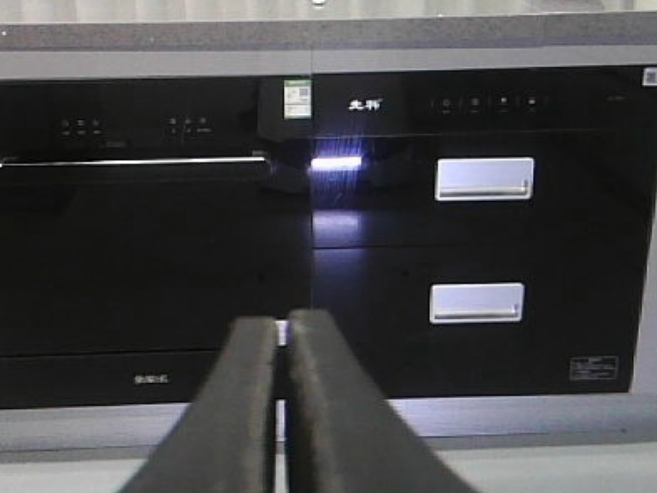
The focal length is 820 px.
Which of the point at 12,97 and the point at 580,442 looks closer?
the point at 12,97

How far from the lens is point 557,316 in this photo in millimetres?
1531

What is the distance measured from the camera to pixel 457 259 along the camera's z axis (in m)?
1.465

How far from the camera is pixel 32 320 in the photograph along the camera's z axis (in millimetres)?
1421

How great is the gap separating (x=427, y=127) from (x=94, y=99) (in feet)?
1.768

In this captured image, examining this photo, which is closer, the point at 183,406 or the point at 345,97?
the point at 345,97

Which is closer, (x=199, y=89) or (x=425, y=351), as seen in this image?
(x=199, y=89)

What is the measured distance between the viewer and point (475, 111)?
4.435ft

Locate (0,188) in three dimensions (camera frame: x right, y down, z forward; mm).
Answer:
(-529, -93, 1311)

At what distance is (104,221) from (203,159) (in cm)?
19.7

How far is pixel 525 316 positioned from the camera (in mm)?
1525

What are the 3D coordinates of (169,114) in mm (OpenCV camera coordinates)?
(-254, -211, 1302)

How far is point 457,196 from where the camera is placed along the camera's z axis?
1413mm

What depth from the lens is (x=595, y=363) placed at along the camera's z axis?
1581 mm

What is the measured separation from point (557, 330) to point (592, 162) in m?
0.318

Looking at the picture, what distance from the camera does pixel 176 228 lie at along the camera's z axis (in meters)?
1.377

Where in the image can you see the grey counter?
(179, 2)

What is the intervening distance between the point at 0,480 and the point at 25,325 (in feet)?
0.978
